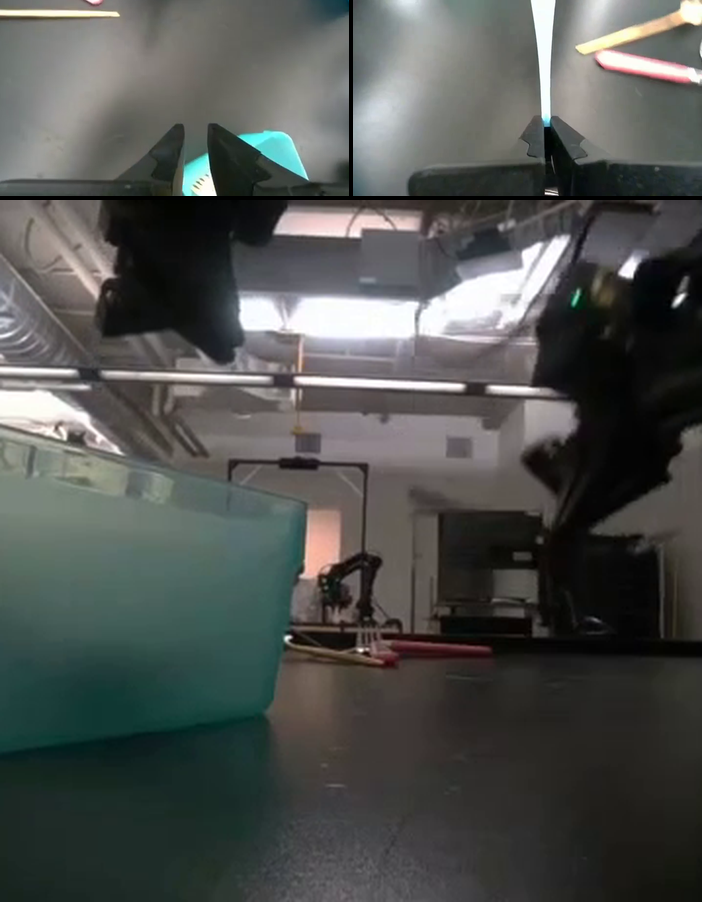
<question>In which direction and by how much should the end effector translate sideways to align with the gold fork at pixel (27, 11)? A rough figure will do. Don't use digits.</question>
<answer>left by seventeen centimetres</answer>
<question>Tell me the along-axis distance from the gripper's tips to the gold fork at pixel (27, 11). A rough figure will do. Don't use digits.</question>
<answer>seventeen centimetres</answer>
